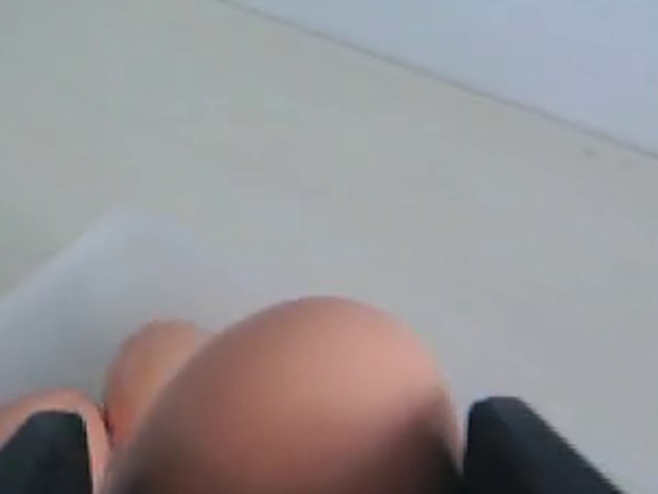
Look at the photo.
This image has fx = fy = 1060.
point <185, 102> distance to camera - 482 millimetres
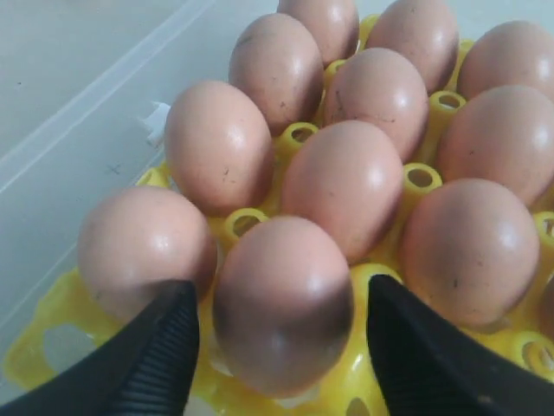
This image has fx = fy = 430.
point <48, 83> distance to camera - 257 millimetres
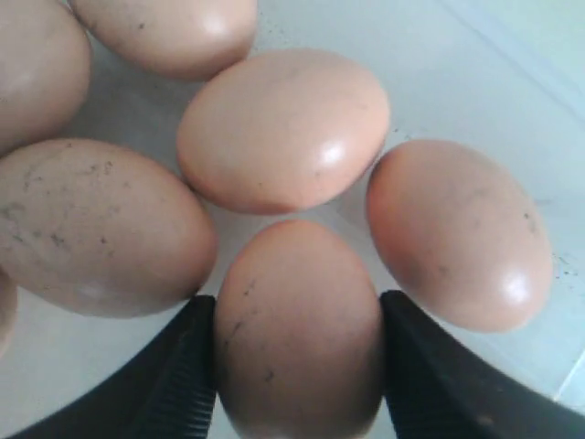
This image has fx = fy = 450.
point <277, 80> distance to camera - 112 millimetres
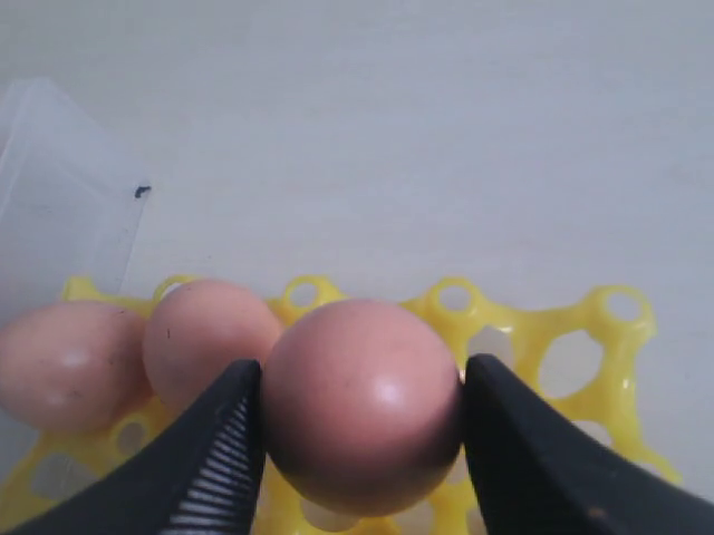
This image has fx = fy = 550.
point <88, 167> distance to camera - 245 millimetres
